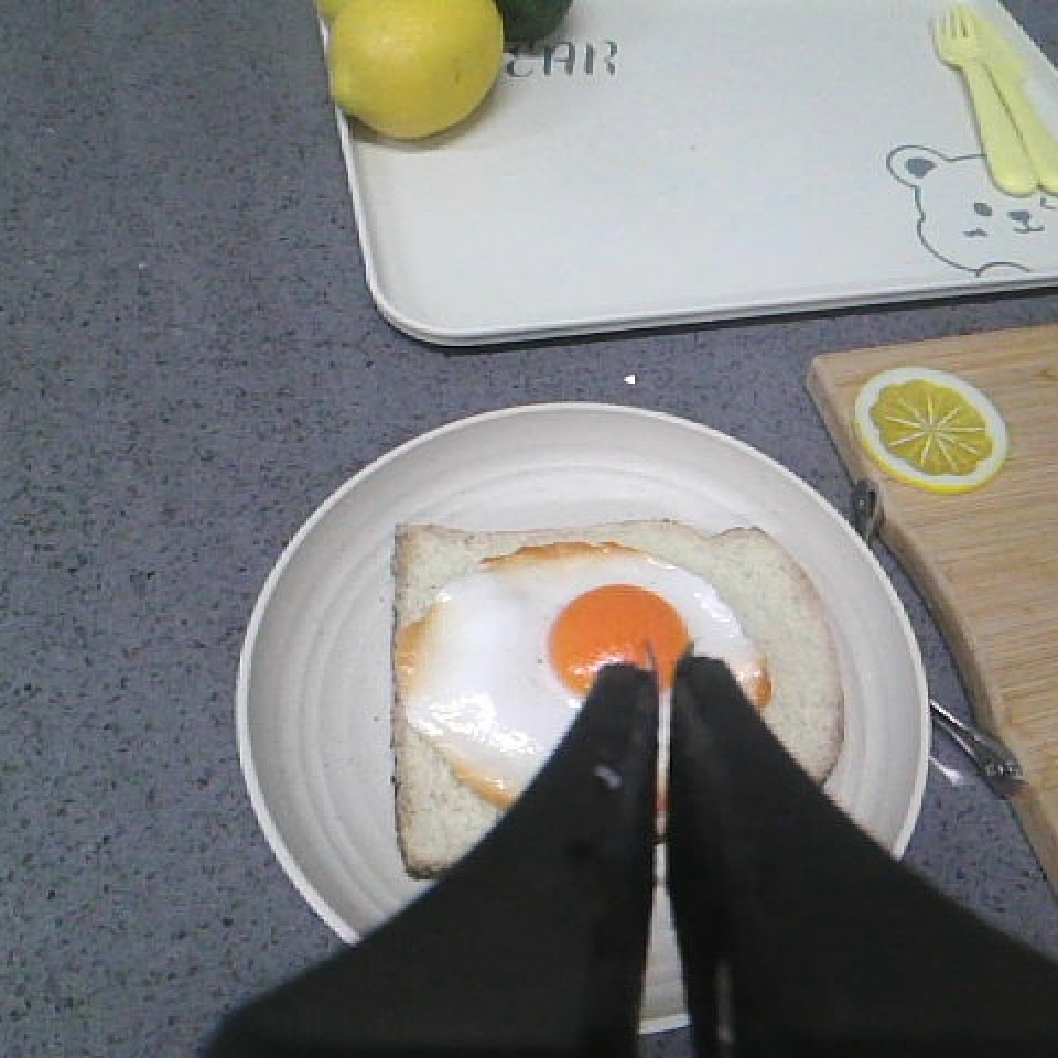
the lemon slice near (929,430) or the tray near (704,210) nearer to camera lemon slice
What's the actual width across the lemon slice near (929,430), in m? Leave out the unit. 0.059
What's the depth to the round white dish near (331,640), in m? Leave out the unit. 0.330
